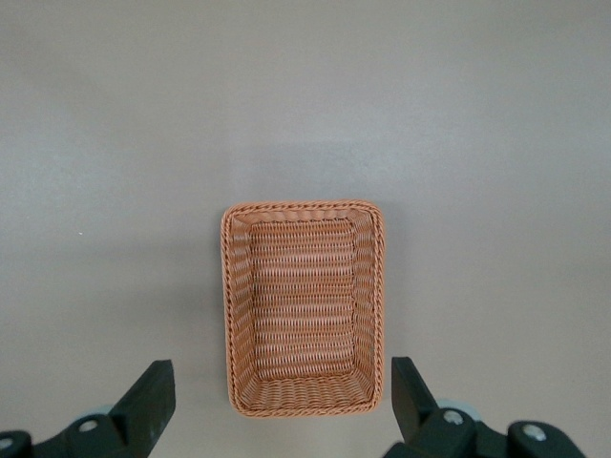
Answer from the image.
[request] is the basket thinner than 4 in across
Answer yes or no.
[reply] No.
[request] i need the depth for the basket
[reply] I'd say 24.3 in.
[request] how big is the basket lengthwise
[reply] Estimated 13.4 in.
